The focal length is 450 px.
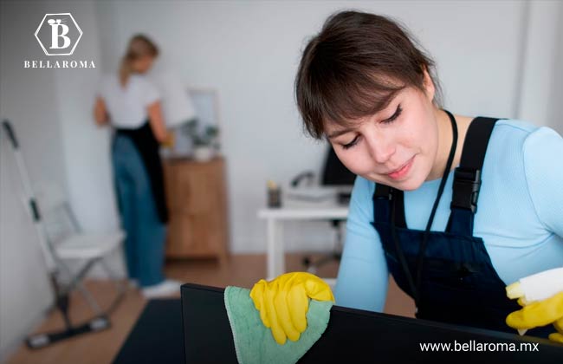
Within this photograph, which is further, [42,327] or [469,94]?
[42,327]

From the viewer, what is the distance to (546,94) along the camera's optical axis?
60cm

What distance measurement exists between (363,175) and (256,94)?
1.65 m

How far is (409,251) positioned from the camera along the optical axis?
28.5 inches

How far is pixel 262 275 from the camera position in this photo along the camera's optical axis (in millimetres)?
1771

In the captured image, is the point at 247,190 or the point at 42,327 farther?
the point at 247,190

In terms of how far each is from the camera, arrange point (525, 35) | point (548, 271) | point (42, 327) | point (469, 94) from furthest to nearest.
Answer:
point (42, 327) → point (469, 94) → point (525, 35) → point (548, 271)

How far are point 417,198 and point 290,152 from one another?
82.2 inches

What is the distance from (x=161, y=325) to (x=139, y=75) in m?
1.55

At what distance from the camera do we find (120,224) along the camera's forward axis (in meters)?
2.36

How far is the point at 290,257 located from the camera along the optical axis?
8.64 feet

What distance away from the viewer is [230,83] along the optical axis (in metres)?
2.50

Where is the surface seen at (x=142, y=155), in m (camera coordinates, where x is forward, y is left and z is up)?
(2.27, 0.71, 0.13)

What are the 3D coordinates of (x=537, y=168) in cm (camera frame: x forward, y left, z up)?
(59, -34, 2)

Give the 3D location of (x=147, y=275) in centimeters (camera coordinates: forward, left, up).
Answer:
(240, 72, -50)

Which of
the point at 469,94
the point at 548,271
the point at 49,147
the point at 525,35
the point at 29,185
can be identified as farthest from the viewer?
the point at 49,147

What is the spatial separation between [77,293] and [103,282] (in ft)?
0.47

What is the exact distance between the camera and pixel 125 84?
1973mm

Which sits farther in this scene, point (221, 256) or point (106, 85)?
point (221, 256)

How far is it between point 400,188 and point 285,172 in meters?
2.21

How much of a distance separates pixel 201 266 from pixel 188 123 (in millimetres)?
894

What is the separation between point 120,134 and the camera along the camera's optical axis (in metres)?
2.23

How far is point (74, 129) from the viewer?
1943 millimetres
